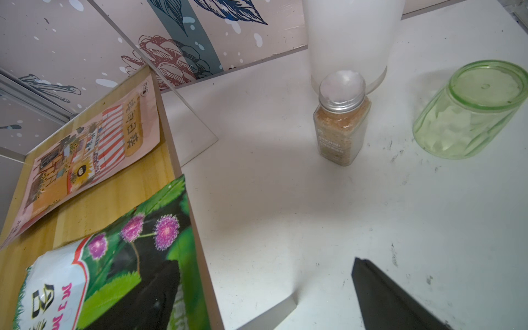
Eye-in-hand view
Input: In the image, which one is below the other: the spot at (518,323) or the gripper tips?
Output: The spot at (518,323)
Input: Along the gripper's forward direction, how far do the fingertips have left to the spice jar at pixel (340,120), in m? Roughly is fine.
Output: 0.13 meters
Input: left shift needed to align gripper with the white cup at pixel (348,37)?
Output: No
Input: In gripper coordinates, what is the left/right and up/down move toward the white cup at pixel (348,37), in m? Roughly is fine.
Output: Right: 0.09 meters, then up: 0.11 meters
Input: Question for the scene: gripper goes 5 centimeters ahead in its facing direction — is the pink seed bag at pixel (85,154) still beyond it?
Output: Yes
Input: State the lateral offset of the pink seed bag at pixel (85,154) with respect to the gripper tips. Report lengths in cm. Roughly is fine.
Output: Left: 19 centimeters
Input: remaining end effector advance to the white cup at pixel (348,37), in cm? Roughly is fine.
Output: 19 centimeters
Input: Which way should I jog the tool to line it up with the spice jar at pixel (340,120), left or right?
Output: Right
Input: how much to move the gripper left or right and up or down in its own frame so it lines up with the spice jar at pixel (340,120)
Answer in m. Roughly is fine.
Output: Right: 0.08 meters, then up: 0.04 meters
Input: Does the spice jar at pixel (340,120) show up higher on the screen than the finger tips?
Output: Yes
